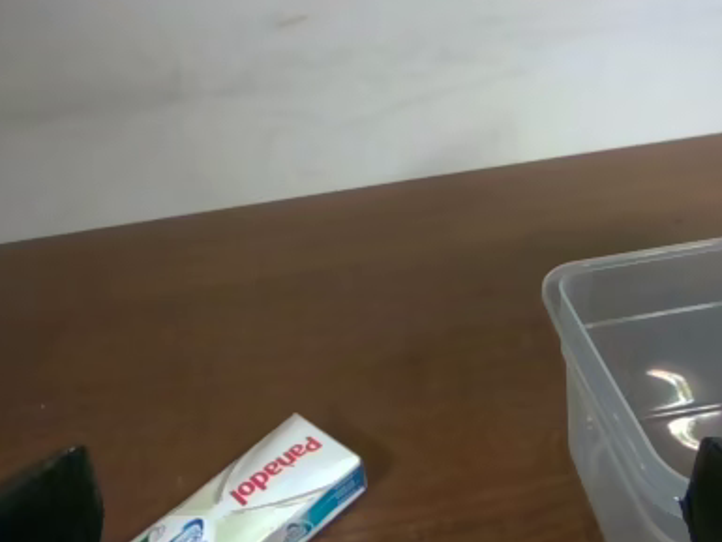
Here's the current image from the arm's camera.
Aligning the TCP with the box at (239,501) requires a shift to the left.
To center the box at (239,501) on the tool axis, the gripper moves 0.070 m left and 0.139 m down.
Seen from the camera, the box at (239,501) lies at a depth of 0.264 m.
